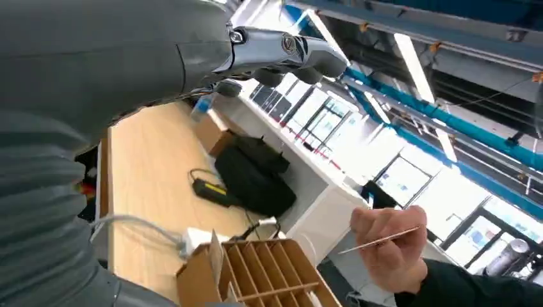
depth of the spot at pixel 259,284
[mm]
Approx. 410 millimetres.
What's the depth of the spot at pixel 217,274 in this frame (mm)?
Approx. 350 millimetres.
If you measured straight from the spot at pixel 259,284 to the spot at pixel 217,274 with a ruler, what would you get (mm)?
Approx. 88 millimetres.
